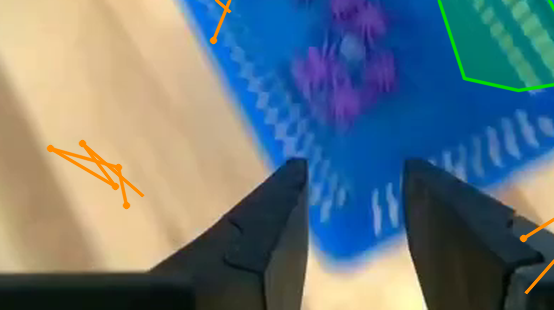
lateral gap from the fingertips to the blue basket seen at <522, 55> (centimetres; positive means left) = -7.2
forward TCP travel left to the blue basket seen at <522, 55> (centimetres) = 8.3
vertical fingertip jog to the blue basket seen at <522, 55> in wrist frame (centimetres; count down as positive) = -0.7
